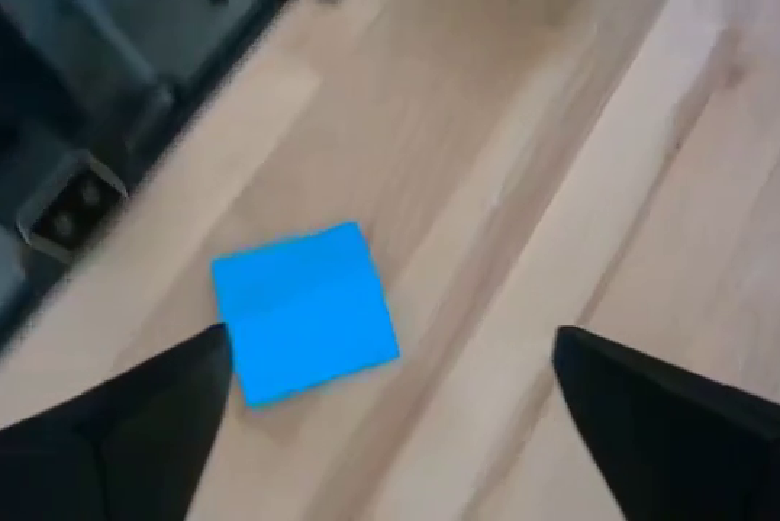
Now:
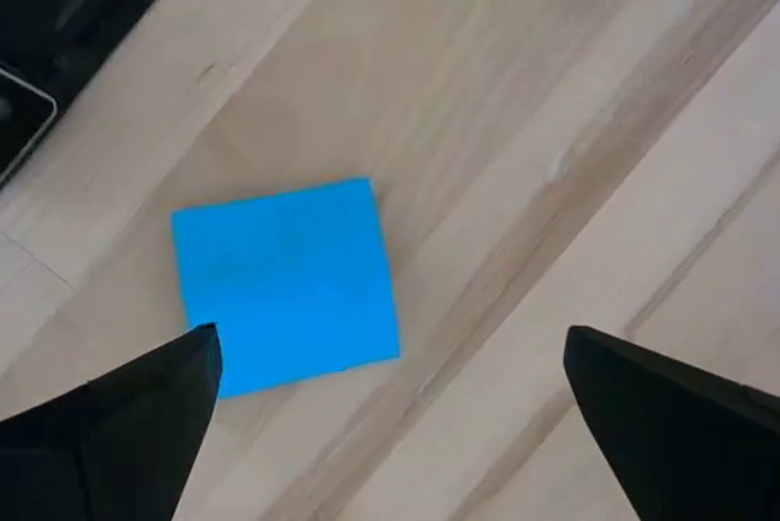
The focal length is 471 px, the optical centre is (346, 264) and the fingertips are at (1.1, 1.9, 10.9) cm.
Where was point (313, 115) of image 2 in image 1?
[311, 183]
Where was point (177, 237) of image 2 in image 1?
[216, 278]
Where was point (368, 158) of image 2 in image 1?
[355, 208]
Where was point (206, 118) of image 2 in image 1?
[234, 193]
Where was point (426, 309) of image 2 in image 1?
[416, 317]
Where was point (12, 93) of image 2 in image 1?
[100, 186]
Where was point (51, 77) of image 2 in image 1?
[123, 175]
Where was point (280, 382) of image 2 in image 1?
[309, 385]
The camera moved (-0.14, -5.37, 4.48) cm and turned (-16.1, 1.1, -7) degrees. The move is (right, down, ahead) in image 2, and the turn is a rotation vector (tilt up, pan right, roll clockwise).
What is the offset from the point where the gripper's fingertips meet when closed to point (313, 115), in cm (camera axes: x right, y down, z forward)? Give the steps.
Match in image 1: (311, 183)
Lens distortion: small
Corrected for the turn = (311, 183) rotated by (16.1, -1.1, 7) degrees = (318, 31)
Shift in y = 31 - 115 = -84 px
Pixels from centre = 31 - 264 = -233 px
Depth = (focal length * move down - pixels from centre * move ahead) / shift = (471 * (-5.37) - (-233) * 4.48) / (-84) = (-2529.27 - (-1043.84)) / (-84) = -1485.43 / (-84) = 17.7 cm
Right of the camera = (x - centre x) * depth / focal length = (313 - 346) * 17.7 / 471 = -1.2 cm
Down from the camera = (y - centre y) * depth / focal length = (115 - 264) * 17.7 / 471 = -5.6 cm
Offset = (right, down, depth) - fingertips = (-1.2, -5.6, 17.7) - (1.1, 1.9, 10.9) = (-2.3, -7.5, 6.8) cm
Would closing now pinch that exact spot? no
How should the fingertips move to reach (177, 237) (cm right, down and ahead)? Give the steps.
Match in image 1: (216, 278)
Lens distortion: small
Corrected for the turn = (216, 278) rotated by (16.1, -1.1, 7) degrees = (209, 126)
Shift in y = 126 - 237 = -111 px
Pixels from centre = 126 - 264 = -138 px
Depth = (focal length * move down - pixels from centre * move ahead) / shift = (471 * (-5.37) - (-138) * 4.48) / (-111) = (-2529.27 - (-618.24)) / (-111) = -1911.03 / (-111) = 17.2 cm
Right of the camera = (x - centre x) * depth / focal length = (177 - 346) * 17.2 / 471 = -6.2 cm
Down from the camera = (y - centre y) * depth / focal length = (237 - 264) * 17.2 / 471 = -1.0 cm
Offset = (right, down, depth) - fingertips = (-6.2, -1.0, 17.2) - (1.1, 1.9, 10.9) = (-7.3, -2.9, 6.3) cm
Would closing now pinch that exact spot? no
